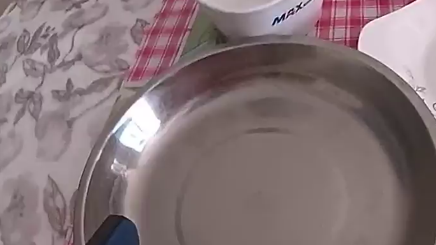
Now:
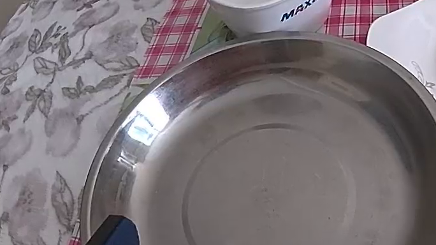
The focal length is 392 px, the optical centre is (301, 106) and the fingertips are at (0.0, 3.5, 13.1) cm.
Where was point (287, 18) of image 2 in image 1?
[278, 21]
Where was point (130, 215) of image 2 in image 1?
[128, 216]
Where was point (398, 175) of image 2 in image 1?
[389, 180]
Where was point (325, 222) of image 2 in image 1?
[317, 227]
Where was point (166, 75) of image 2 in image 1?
[157, 78]
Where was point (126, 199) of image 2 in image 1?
[119, 204]
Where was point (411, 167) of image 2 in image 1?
[402, 172]
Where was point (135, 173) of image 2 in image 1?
[127, 179]
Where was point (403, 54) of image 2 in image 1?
[394, 58]
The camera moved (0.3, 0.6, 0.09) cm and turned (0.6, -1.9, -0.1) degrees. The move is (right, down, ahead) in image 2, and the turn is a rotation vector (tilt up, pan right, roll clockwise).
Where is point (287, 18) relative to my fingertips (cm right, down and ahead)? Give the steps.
Same point in image 1: (278, 21)
Lens distortion: small
Corrected for the turn = (278, 21) rotated by (-0.6, 1.9, 0.1) degrees = (291, 25)
Shift in y = 25 - 18 = 7 px, too small to triangulate
Depth by eye ~ 28.2 cm
Right of the camera ~ -1.0 cm
Down from the camera ~ -6.5 cm
Offset = (right, down, depth) - fingertips = (-1.0, -6.5, 28.2) - (0.0, 3.5, 13.1) = (-1.0, -10.0, 15.1) cm
Between the fingers? no
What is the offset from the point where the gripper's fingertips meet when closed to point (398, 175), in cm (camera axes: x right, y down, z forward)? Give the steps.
Same point in image 1: (389, 180)
Lens distortion: small
Corrected for the turn = (389, 180) rotated by (-0.6, 1.9, 0.1) degrees = (403, 185)
Shift in y = 185 - 175 = 10 px
Pixels from centre = 185 - 106 = 79 px
Depth = (focal length * move down - pixels from centre * move ahead) / shift = (392 * 0.6 - 79 * 0.09) / 10 = (235.2 - 7.11) / 10 = 228.09 / 10 = 22.8 cm
Right of the camera ~ 5.8 cm
Down from the camera ~ 4.1 cm
Offset = (right, down, depth) - fingertips = (5.8, 4.1, 22.8) - (0.0, 3.5, 13.1) = (5.8, 0.6, 9.7) cm
Between the fingers? no
